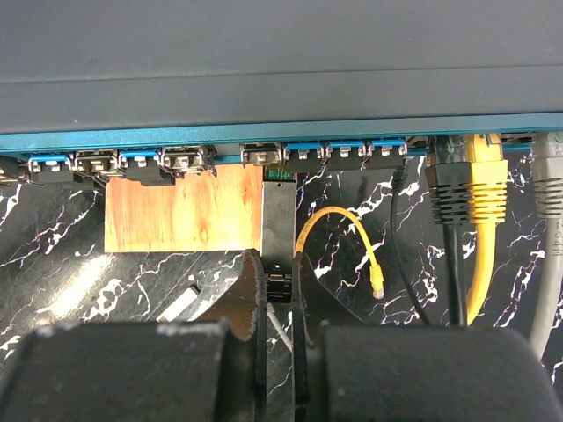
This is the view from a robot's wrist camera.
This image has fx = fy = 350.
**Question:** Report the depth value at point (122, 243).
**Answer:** Approximately 40.0 centimeters.

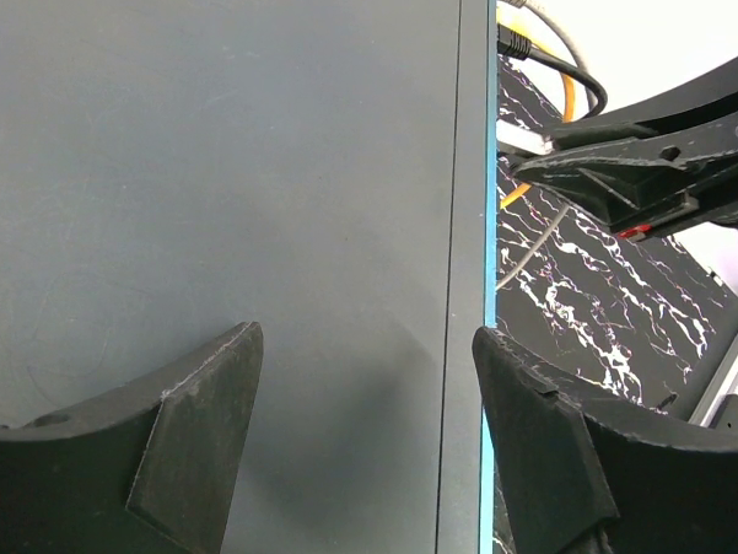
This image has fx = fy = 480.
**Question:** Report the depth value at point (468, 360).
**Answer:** Approximately 17.9 centimeters.

